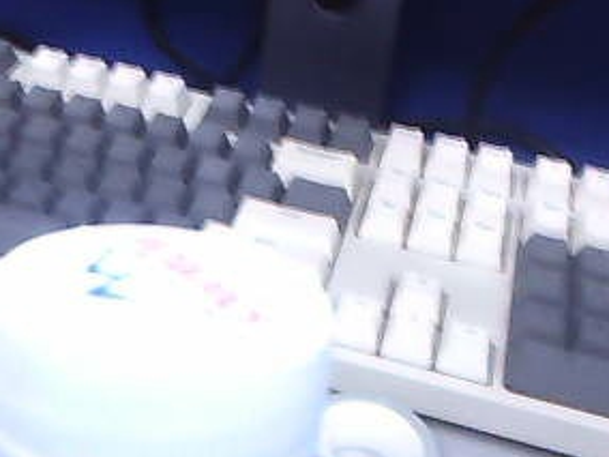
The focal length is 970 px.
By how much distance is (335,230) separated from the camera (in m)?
0.376

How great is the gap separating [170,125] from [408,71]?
0.484 feet

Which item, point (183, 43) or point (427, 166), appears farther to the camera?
point (183, 43)

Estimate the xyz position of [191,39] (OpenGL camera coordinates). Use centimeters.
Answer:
(-6.4, 10.7, -54.5)

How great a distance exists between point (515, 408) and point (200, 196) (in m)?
0.140

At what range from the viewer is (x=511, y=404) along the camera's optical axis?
330mm

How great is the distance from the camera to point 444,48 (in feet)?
1.605

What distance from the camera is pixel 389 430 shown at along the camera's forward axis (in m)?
0.331

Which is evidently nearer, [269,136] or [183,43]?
[269,136]

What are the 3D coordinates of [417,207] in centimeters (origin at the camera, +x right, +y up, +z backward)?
(4.5, 0.9, -39.3)

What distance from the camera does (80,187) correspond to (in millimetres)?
378

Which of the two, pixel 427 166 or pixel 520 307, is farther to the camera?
pixel 427 166

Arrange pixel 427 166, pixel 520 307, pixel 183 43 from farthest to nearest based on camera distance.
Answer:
pixel 183 43
pixel 427 166
pixel 520 307

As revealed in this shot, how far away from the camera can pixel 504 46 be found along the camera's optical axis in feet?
1.570

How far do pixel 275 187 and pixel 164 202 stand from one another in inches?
1.81

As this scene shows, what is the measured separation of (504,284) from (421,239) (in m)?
0.035

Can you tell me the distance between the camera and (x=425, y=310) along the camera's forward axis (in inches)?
13.69

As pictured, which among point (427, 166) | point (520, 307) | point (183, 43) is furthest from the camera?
point (183, 43)

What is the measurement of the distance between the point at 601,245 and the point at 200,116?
0.572 feet

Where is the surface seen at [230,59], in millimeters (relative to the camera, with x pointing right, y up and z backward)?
(-42, 95, -542)

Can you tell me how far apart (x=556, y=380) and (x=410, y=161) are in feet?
0.381

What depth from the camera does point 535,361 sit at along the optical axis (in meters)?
0.338

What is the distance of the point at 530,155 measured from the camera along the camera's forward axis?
0.502m
